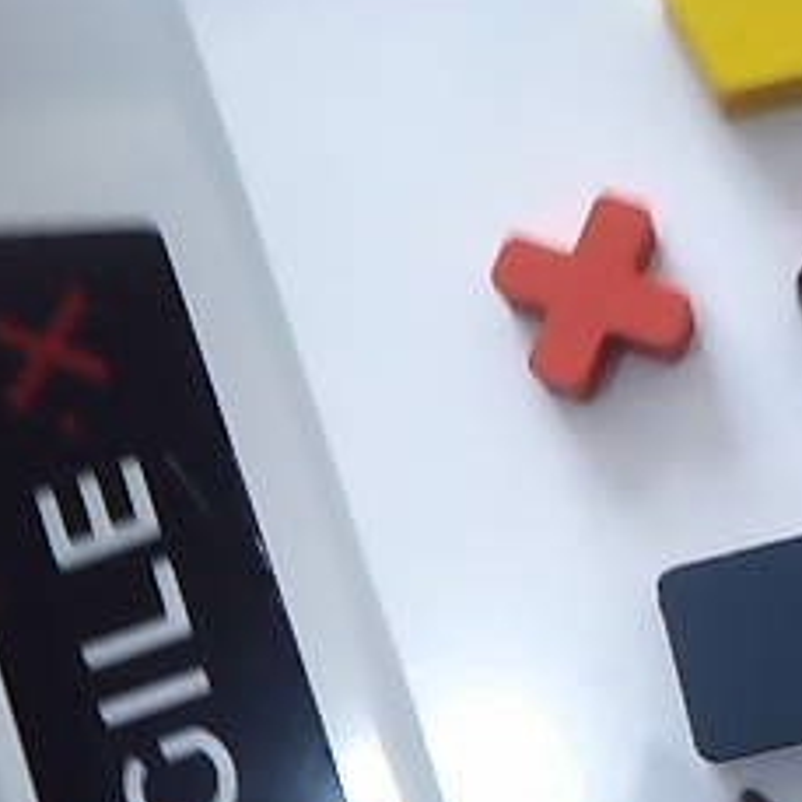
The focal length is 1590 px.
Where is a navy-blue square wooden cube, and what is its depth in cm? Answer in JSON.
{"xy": [775, 635], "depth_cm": 22.3}
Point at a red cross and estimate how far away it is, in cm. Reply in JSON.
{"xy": [597, 295], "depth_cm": 23.0}
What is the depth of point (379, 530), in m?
0.250
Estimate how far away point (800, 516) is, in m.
0.238
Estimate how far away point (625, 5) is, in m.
0.248
